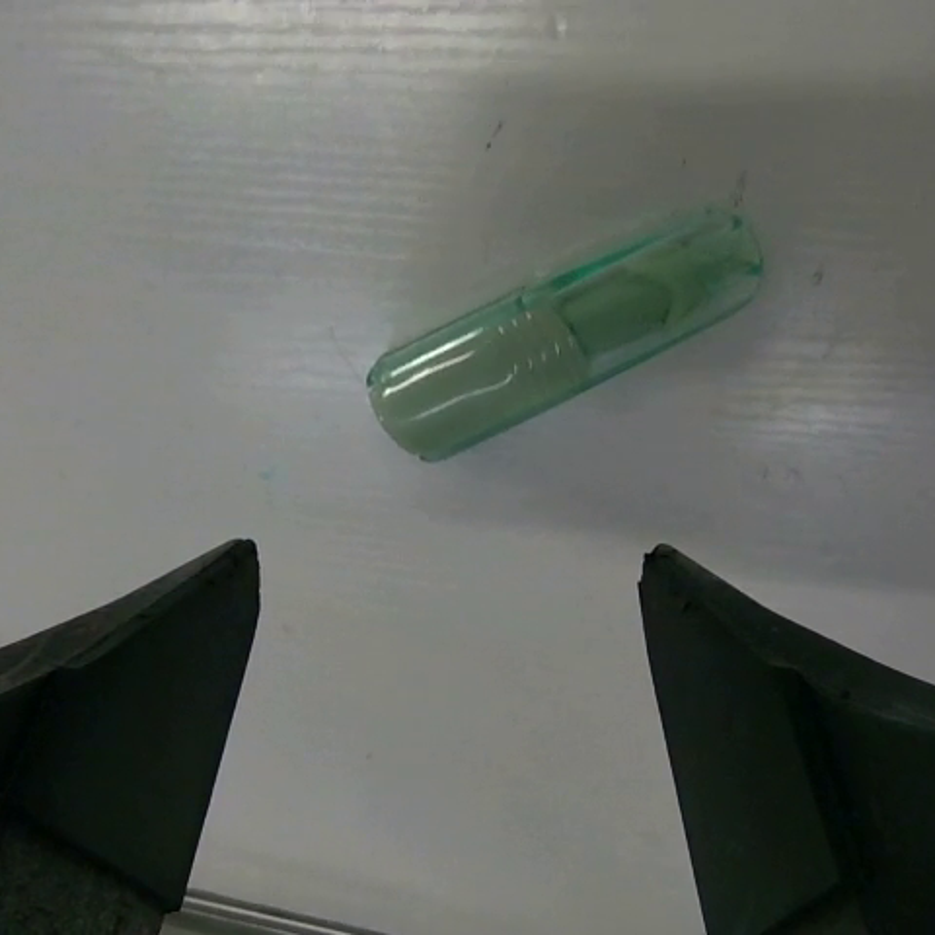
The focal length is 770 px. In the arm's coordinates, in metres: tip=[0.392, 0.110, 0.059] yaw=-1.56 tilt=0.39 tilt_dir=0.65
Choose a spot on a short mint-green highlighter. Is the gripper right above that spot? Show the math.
Short mint-green highlighter: at (565, 332)
Spot straight below the gripper: (493, 454)
Error right in the picture ≈ 0.016 m
Error up in the picture ≈ 0.038 m
Picture right, in the arm's axes = (cos(yaw), sin(yaw)) = (cos(-1.56), sin(-1.56)) = (0.011, -1.000)
Picture up, in the arm's axes = (-sin(yaw), cos(yaw)) = (1.000, 0.011)
Move = error right × picture right + error up × picture up = 0.016 × (0.011, -1.000) + 0.038 × (1.000, 0.011) = (0.038, -0.016) m
Target = tip + move = (0.392, 0.110) + (0.038, -0.016) = (0.430, 0.094) m
Length of the move = √(0.038² + (-0.016)²) = 0.041 m
Lined up (within 0.02 m)? 0.041 ≥ 0.02, so no
